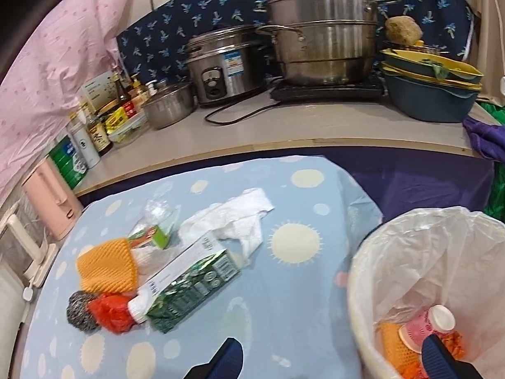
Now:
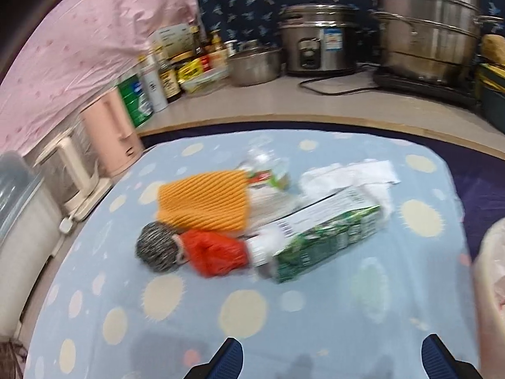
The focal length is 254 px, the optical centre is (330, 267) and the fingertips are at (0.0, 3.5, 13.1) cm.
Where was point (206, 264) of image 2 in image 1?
[111, 324]
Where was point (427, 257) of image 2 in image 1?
[295, 285]
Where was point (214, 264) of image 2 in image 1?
[115, 324]
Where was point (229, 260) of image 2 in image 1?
[124, 319]
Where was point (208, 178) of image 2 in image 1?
[105, 246]
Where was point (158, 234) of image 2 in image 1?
[78, 302]
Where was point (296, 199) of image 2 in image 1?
[174, 252]
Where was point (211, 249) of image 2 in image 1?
[110, 312]
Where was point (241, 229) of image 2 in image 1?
[133, 289]
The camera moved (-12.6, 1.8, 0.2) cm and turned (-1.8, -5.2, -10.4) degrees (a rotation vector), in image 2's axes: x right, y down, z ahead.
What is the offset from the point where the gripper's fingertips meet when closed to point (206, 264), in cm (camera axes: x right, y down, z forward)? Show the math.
Same point in image 1: (111, 324)
Lens distortion: too large to triangulate
Estimated depth ≈ 24.0 cm
Right of the camera ≈ -12.8 cm
Down from the camera ≈ -0.3 cm
From the fingertips = (right, down, depth) - fingertips = (-12.8, -0.3, 24.0) - (0.0, 3.5, 13.1) = (-12.8, -3.8, 10.9) cm
Between the fingers? no
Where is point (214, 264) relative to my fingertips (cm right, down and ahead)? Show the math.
Same point in image 1: (115, 324)
Lens distortion: too large to triangulate
Estimated depth ≈ 24.0 cm
Right of the camera ≈ -11.8 cm
Down from the camera ≈ -0.2 cm
From the fingertips = (right, down, depth) - fingertips = (-11.8, -0.2, 24.0) - (0.0, 3.5, 13.1) = (-11.8, -3.7, 10.9) cm
Between the fingers? no
